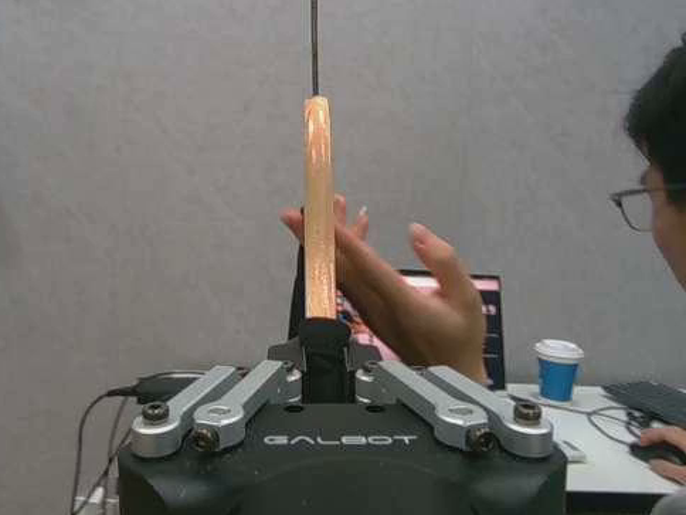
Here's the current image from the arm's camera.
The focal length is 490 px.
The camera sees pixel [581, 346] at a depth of 120.4 cm.
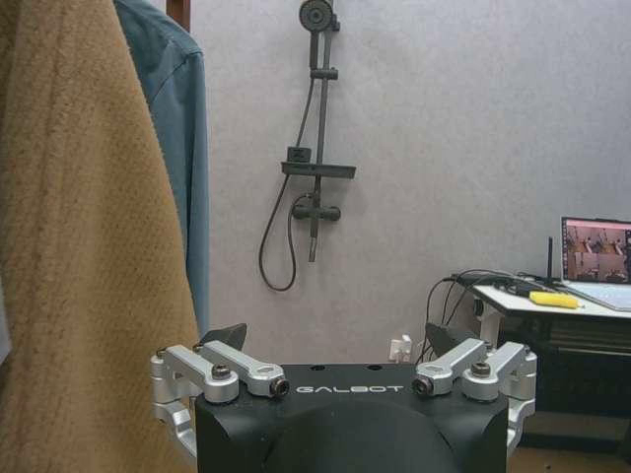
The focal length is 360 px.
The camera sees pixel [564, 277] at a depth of 120.7 cm.
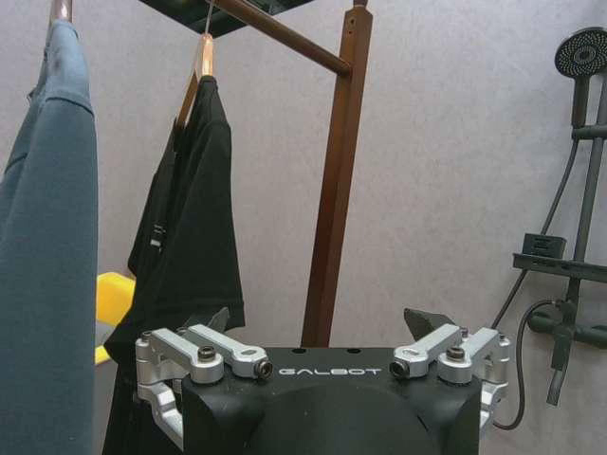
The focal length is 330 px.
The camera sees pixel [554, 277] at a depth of 88.9 cm.
